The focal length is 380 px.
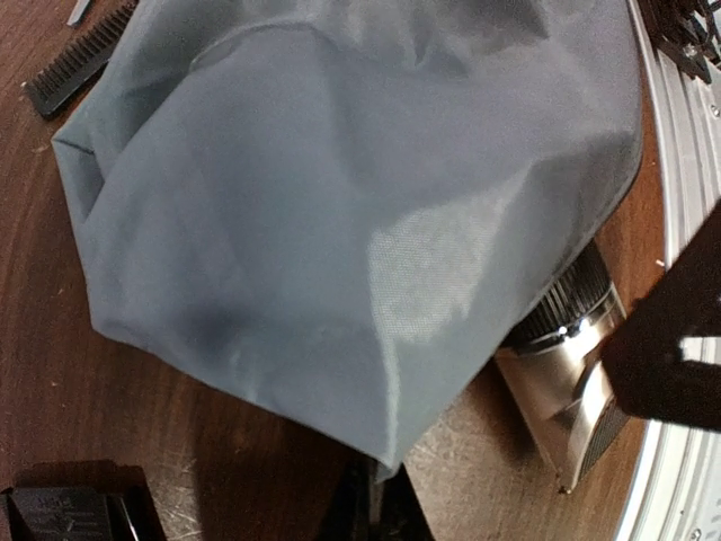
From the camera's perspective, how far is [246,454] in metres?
0.091

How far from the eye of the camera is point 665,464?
127 mm

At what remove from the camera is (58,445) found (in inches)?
3.04

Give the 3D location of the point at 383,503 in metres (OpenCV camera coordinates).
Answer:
(0.003, 0.048, 0.072)

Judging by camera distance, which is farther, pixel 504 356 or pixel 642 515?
pixel 642 515

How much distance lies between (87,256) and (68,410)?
0.146ft

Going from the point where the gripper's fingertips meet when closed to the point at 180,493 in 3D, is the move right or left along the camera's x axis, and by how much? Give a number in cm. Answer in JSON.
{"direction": "left", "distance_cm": 5.4}

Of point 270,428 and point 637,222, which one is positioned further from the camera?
point 637,222

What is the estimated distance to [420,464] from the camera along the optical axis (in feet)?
0.335

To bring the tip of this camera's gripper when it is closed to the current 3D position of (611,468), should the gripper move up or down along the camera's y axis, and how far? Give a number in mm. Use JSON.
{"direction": "down", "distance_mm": 22}

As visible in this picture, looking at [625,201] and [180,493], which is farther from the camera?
[625,201]

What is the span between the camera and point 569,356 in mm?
81

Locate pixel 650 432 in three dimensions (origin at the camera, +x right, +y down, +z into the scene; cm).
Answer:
(12.3, 6.6, 12.7)

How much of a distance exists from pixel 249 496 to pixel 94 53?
0.153m

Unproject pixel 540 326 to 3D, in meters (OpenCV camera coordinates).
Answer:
(0.039, 0.010, 0.082)

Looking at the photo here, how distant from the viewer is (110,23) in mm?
95

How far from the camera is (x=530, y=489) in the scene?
109 millimetres

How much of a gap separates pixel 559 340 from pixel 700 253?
4.5cm

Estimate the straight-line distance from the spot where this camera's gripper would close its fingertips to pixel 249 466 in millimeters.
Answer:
34

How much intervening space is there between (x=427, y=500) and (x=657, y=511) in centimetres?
13.1

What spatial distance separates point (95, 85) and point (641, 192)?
22.5 cm

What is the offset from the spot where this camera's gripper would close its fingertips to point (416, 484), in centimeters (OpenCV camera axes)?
(1.2, 0.7, 0.8)

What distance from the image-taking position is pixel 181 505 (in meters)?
0.084

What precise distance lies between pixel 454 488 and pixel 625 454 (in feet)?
0.271

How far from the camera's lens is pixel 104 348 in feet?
0.281
